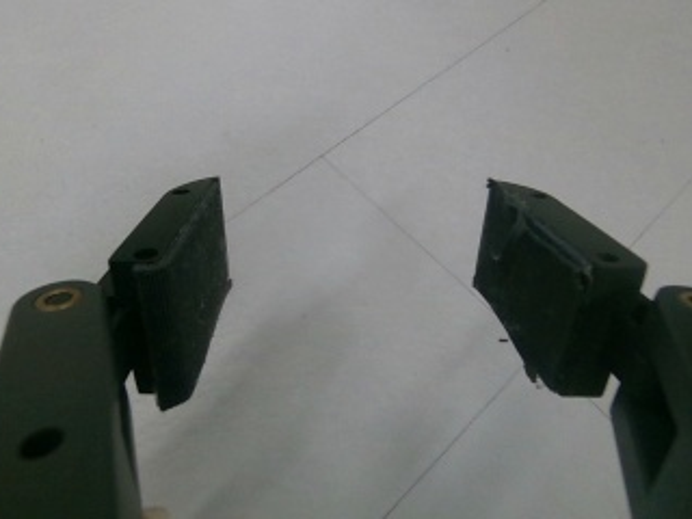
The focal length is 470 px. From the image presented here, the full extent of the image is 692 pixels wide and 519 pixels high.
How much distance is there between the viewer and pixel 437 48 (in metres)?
0.19

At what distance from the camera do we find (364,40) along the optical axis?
190mm

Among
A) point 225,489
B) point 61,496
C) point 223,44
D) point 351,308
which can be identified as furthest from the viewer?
point 223,44

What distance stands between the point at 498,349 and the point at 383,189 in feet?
0.20

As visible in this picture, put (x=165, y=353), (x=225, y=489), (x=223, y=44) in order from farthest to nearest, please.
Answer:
(x=223, y=44)
(x=225, y=489)
(x=165, y=353)

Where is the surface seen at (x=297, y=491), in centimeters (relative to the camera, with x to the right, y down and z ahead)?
(-1.2, 5.7, 11.5)

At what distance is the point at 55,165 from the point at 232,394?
10.0 cm

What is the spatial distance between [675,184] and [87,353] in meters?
0.19

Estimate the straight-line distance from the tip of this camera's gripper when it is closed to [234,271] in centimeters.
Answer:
4.7

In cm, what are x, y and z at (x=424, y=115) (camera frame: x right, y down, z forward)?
(2.9, -5.3, 17.3)

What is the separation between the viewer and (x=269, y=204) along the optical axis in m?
0.15

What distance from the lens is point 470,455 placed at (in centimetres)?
12.2

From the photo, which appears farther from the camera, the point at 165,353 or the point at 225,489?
the point at 225,489

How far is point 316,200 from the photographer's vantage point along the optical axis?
15.4 centimetres

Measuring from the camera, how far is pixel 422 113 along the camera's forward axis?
174 mm

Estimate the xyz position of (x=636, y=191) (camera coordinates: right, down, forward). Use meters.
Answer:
(0.099, -0.023, 0.164)

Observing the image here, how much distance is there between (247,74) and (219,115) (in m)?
0.02

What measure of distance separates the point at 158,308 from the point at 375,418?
0.07 metres

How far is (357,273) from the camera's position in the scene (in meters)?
0.14

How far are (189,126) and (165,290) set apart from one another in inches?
4.10

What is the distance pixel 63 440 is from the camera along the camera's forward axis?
0.179 feet

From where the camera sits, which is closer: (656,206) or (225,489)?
(225,489)

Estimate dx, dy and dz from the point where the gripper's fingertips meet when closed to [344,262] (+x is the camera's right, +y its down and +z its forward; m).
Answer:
(0.000, 0.006, 0.037)

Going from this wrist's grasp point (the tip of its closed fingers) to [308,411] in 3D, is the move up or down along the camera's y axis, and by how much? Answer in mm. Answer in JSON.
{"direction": "down", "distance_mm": 45}

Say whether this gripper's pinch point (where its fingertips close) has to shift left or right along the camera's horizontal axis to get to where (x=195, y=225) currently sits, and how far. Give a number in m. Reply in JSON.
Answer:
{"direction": "left", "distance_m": 0.029}

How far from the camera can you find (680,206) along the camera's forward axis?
0.533 feet

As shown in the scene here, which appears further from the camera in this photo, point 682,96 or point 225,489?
point 682,96
